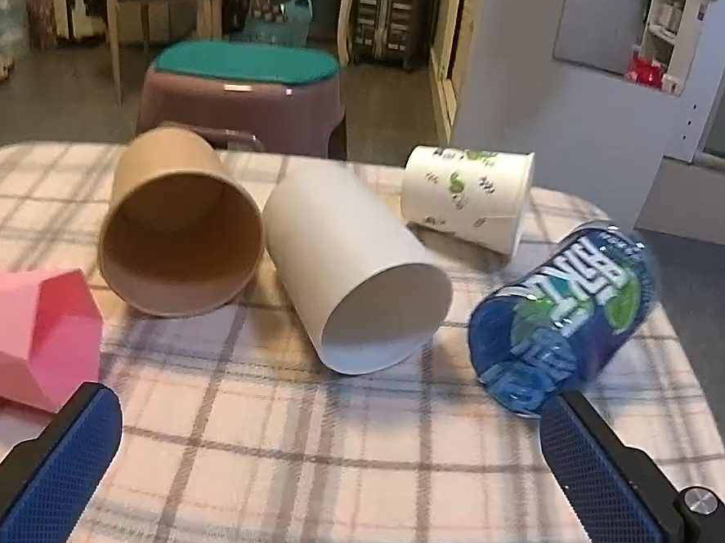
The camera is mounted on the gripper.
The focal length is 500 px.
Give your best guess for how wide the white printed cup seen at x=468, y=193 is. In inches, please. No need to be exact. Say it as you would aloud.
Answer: two inches
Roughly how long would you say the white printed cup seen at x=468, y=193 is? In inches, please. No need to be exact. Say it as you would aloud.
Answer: three inches
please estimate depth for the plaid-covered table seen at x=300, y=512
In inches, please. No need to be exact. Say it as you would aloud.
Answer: seven inches
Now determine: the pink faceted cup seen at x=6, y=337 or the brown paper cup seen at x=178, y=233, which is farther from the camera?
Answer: the brown paper cup
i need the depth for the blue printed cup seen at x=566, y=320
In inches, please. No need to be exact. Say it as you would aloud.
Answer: eight inches
